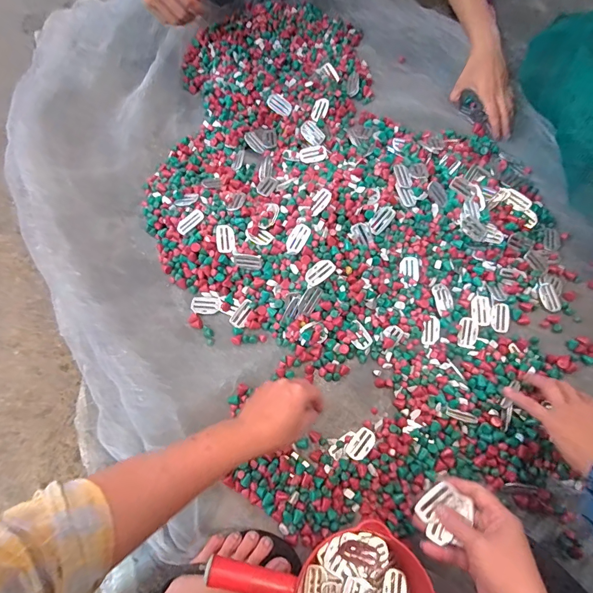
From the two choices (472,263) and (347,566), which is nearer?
(347,566)

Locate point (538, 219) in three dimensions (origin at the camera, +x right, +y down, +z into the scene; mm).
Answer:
(408, -130, 642)

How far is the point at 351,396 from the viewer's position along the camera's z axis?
1.853 ft

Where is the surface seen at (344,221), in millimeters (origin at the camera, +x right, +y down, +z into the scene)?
(75, -118, 595)

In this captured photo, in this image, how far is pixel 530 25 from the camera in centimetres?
80.7

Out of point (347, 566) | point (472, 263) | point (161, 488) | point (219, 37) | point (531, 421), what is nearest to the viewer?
point (161, 488)

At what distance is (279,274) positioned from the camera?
1.916 ft

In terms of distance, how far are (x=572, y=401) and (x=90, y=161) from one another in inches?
32.14

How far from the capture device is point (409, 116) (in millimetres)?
716

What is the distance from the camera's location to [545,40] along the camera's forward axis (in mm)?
616

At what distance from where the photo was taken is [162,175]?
66.6cm

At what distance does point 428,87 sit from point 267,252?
1.604ft

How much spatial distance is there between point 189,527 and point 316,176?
0.536 metres

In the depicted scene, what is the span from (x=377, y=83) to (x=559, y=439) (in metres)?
0.699

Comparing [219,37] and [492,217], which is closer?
[492,217]

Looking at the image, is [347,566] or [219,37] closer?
[347,566]

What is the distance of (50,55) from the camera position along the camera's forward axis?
0.701 metres

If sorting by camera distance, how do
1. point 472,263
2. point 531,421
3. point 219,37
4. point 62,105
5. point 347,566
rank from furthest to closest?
point 219,37 → point 62,105 → point 472,263 → point 531,421 → point 347,566

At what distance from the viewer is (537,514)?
1.645ft

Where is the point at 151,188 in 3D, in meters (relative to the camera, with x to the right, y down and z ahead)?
(-0.253, -0.188, 0.663)

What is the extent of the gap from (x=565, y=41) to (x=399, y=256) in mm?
418

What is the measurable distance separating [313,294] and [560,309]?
0.390m

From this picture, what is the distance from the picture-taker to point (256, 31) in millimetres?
785
